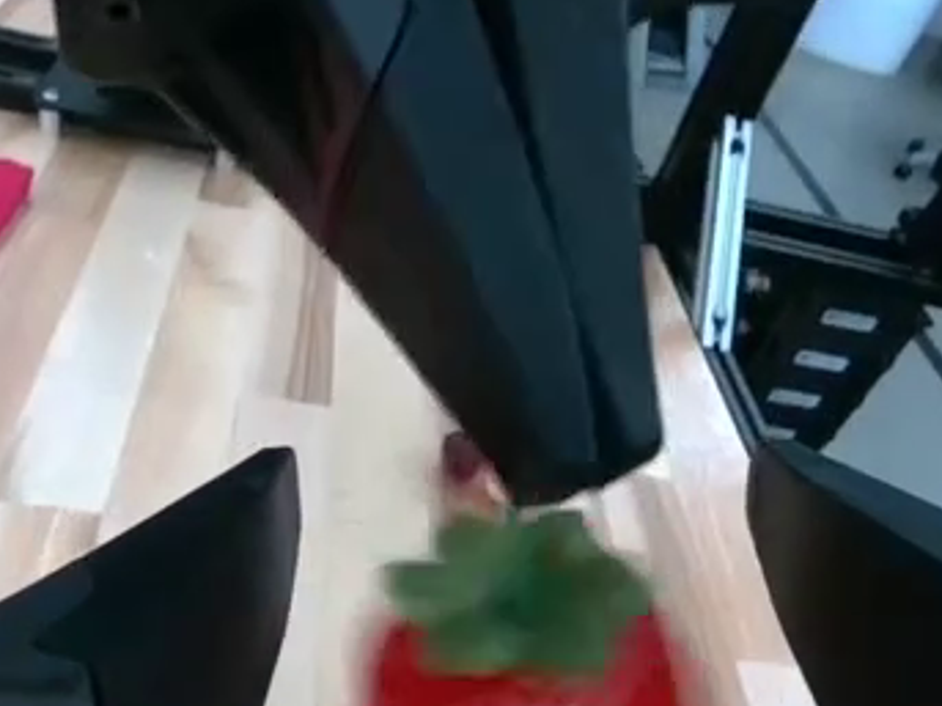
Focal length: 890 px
- How much space is there between your fingertips and the red toy strawberry at pixel [523, 693]? Tell me briefly.
- The distance separating the red toy strawberry at pixel [523, 693] from the fingertips is 3.1 centimeters.
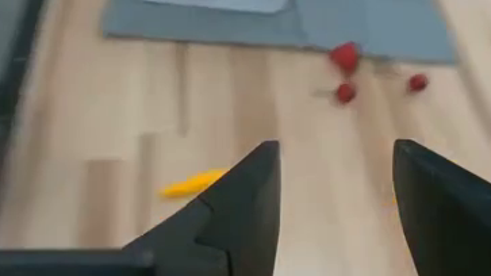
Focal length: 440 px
- How much space is there between your fingertips and the small red fruit at pixel [344, 53]? Tell me briefly.
- The distance separating the small red fruit at pixel [344, 53] from the fingertips is 40.9 centimeters.
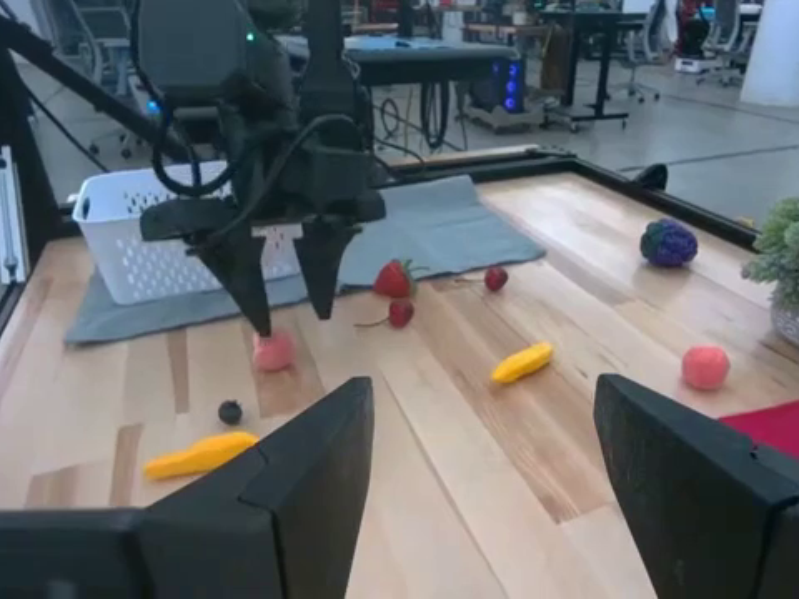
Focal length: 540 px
- How much space is there between your fingertips and the pink toy fruit at pixel [704, 365]? Tell me briefly.
- The distance separating the pink toy fruit at pixel [704, 365] from the fingertips is 32.5 centimeters.
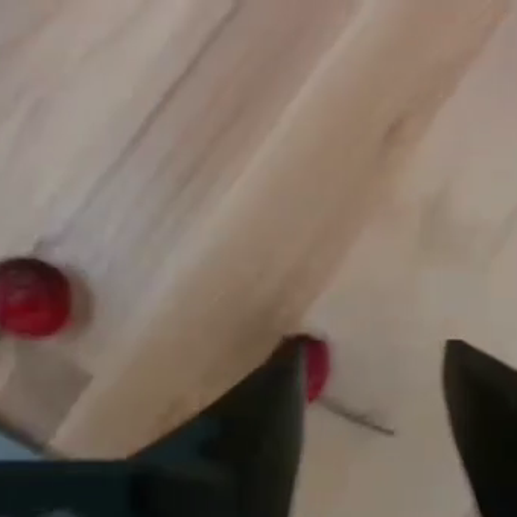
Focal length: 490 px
- How much space is there between your fingertips and the small red cherry at pixel [28, 286]? Tell me briefly.
- The distance separating the small red cherry at pixel [28, 286] from the fingertips is 9.6 centimeters.
